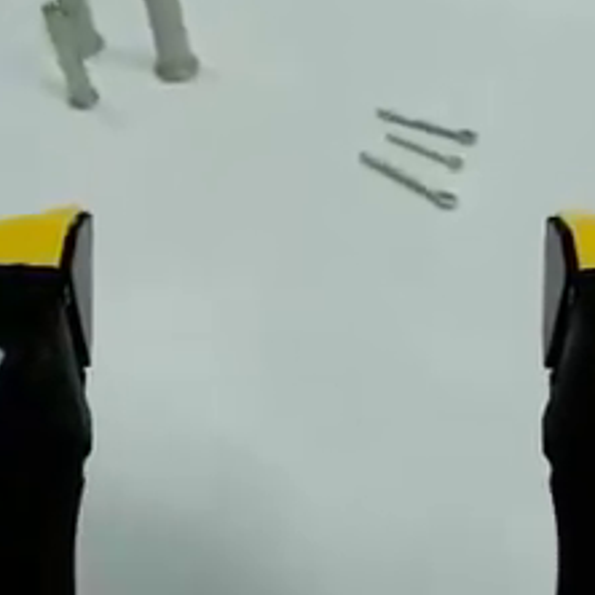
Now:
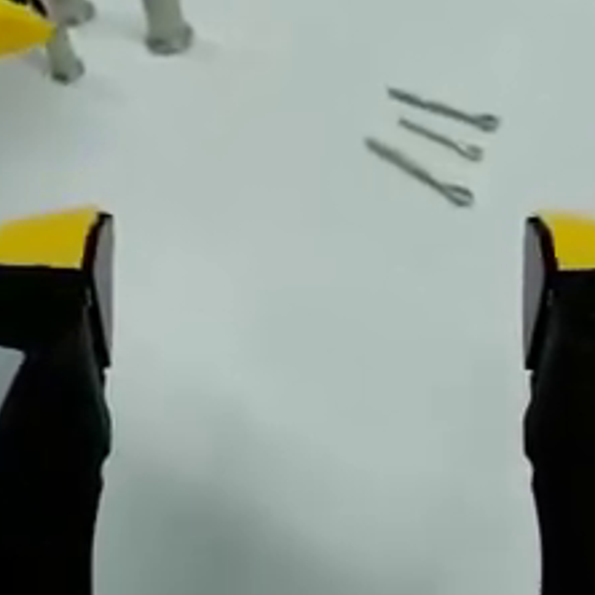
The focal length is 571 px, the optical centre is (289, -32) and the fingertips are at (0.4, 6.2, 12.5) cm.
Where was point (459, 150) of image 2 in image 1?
[443, 161]
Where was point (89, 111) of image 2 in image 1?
[101, 134]
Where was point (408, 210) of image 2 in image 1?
[397, 219]
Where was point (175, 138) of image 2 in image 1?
[184, 156]
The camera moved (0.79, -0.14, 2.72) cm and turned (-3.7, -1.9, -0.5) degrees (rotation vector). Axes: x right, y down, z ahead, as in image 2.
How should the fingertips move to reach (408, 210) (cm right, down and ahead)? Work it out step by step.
Same point in image 1: (397, 219)
Lens distortion: too large to triangulate
Depth by eye ≈ 19.4 cm
Right of the camera ≈ 4.4 cm
Down from the camera ≈ 8.9 cm
Offset = (right, down, depth) − fingertips = (4.4, 8.9, 19.4) − (0.4, 6.2, 12.5) = (4.0, 2.7, 6.9) cm
Would closing now pinch that exact spot? no
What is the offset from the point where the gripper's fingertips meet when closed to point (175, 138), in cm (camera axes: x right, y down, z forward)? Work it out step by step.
Same point in image 1: (184, 156)
Lens distortion: small
Without the rotation = (184, 156) rotated by (3.7, 1.9, 0.5) degrees = (204, 114)
Disparity in x = 204 − 175 = 29 px
Pixels from centre = 204 − 289 = -85 px
Depth = (focal length × move right − pixels from centre × move ahead) / disparity = (571 × 0.79 − (-85) × 2.72) / 29 = (451.09 − (-231.2)) / 29 = 682.29 / 29 = 23.5 cm
Right of the camera ≈ -4.9 cm
Down from the camera ≈ 7.3 cm
Offset = (right, down, depth) − fingertips = (-4.9, 7.3, 23.5) − (0.4, 6.2, 12.5) = (-5.3, 1.1, 11.0) cm
Would closing now pinch that exact spot? no
